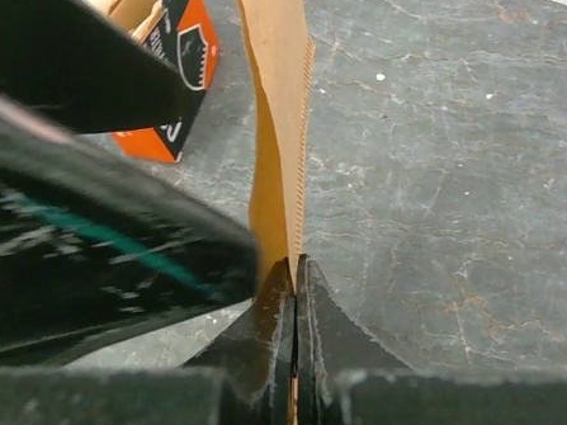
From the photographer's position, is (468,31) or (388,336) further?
(468,31)

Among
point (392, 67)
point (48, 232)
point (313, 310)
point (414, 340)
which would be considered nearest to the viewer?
point (48, 232)

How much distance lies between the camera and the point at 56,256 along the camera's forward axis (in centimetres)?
7.7

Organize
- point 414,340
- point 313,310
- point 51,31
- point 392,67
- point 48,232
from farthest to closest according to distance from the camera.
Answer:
point 392,67
point 414,340
point 51,31
point 313,310
point 48,232

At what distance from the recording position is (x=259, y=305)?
0.11 m

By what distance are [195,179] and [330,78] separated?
156 mm

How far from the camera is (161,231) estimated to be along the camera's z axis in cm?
8.0

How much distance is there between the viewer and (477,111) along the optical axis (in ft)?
1.56

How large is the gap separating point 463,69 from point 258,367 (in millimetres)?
473

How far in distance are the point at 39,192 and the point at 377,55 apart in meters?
0.48

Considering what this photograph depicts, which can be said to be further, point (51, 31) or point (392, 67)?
point (392, 67)

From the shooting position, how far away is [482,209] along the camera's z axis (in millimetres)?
442

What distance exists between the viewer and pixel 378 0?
1.757 feet

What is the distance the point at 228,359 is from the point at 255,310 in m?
0.02

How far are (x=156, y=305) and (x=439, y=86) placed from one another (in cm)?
45.0

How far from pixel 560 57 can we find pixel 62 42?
47.4 cm

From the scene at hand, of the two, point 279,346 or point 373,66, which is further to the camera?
point 373,66

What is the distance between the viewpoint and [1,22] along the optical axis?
0.401 ft

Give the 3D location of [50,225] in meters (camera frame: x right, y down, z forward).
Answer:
(-0.031, 0.002, 0.073)

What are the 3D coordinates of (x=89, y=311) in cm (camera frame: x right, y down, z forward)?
(-3.0, 1.5, 8.5)

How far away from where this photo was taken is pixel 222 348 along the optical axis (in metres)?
0.09

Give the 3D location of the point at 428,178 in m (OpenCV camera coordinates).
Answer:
(0.123, -0.029, 0.459)

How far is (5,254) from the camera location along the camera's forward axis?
0.07m
